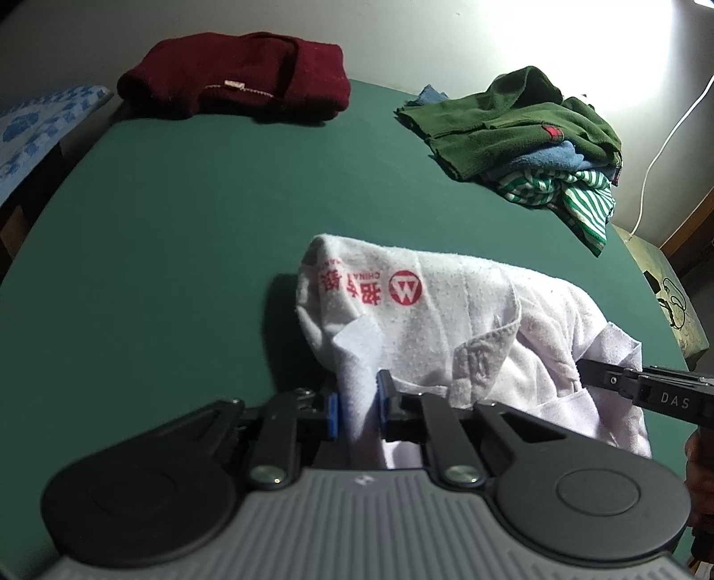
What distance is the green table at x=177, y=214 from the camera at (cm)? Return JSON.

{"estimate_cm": 21}

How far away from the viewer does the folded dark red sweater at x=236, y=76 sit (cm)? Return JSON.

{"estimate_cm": 30}

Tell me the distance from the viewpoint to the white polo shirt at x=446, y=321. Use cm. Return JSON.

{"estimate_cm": 17}

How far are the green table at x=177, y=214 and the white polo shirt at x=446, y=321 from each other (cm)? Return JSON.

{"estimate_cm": 20}

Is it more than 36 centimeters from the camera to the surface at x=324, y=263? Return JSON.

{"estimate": false}

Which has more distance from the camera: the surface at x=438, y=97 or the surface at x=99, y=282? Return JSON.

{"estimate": "surface at x=438, y=97"}

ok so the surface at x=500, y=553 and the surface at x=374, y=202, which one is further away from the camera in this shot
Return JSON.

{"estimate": "surface at x=374, y=202"}

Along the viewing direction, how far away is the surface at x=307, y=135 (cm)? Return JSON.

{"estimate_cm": 32}

